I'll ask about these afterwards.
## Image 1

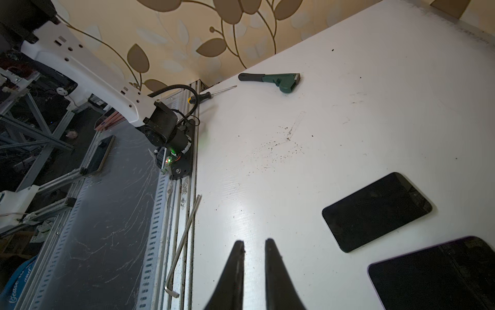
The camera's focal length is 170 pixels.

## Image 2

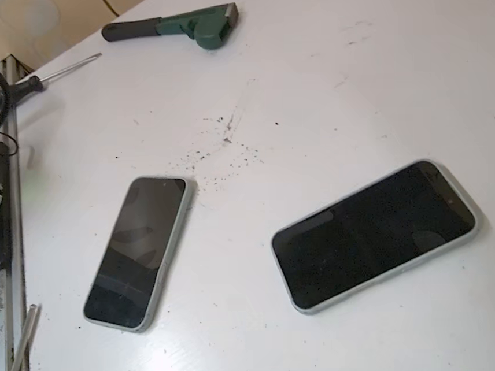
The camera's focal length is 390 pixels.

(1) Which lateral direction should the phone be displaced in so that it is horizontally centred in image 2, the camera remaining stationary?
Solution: Left.
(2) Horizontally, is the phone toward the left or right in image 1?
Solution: Right.
